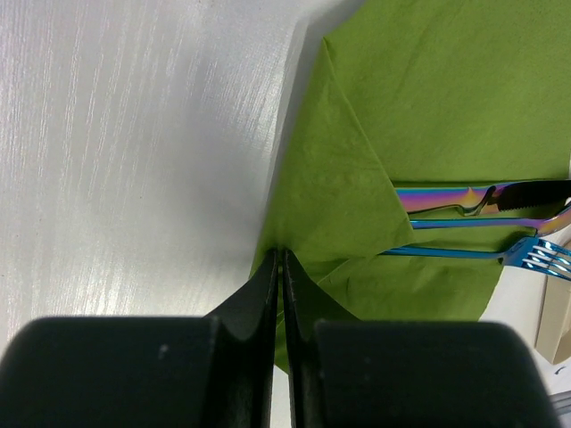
[request] depth of the surface at [286, 192]
Answer in m. A rough figure will do.
[reply] 0.13 metres
[request] How far back from the lens is the surface at [185, 109] in m? A rough figure will do.
[reply] 0.11 metres
[request] Distance of the surface at [60, 130] from the lens in m? A rough figure will do.
[reply] 0.10 metres
[request] Is the surface at [53, 160] out past 0.07 metres from the camera?
[reply] Yes
[request] Next, the distance between the surface at [60, 130] and the surface at [26, 99]. Answer in m. A rough figure will do.
[reply] 0.01 metres
[request] If I'm looking through this camera, how far away is the surface at [264, 62] in m? A rough figure will do.
[reply] 0.11 metres
[request] camera to the surface at [78, 159] distance pls
Answer in m. A rough figure will do.
[reply] 0.10 metres
